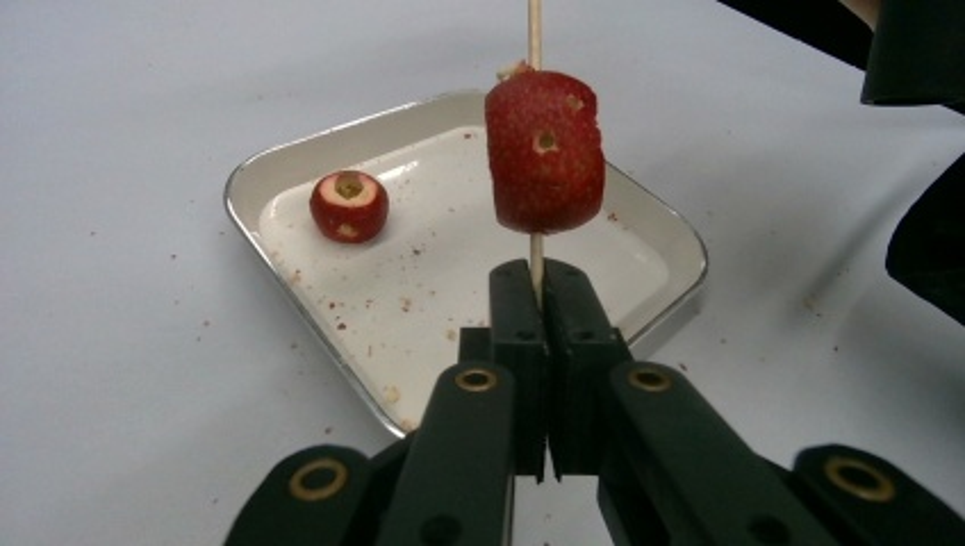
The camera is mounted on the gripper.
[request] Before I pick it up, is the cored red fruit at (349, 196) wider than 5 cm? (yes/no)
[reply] no
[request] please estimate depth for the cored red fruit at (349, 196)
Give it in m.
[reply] ~0.191 m
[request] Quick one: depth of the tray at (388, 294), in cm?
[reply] ~18.0 cm
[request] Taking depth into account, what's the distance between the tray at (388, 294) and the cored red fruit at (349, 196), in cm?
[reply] ~4.3 cm
